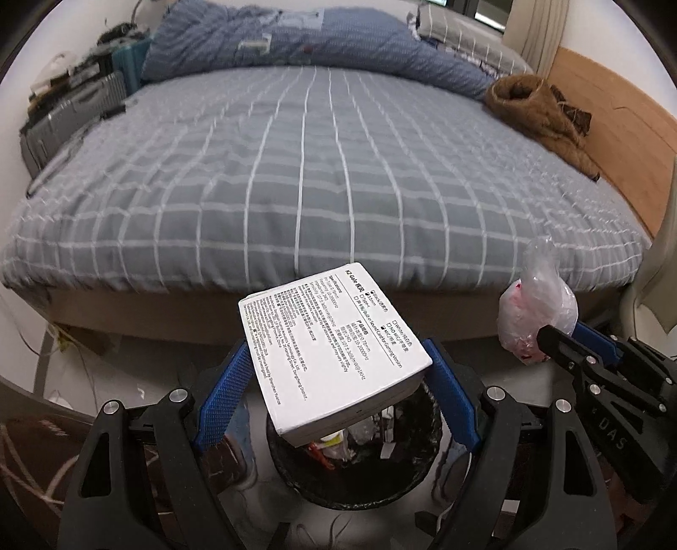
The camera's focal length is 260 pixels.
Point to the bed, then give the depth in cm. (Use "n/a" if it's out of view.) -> 305,178, 25 centimetres
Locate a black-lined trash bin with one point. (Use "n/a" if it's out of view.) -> 295,470
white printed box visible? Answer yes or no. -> Yes.
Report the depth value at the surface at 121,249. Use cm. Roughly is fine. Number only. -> 20
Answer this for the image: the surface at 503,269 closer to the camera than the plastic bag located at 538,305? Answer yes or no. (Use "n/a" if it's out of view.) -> No.
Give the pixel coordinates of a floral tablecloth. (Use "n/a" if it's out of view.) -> n/a
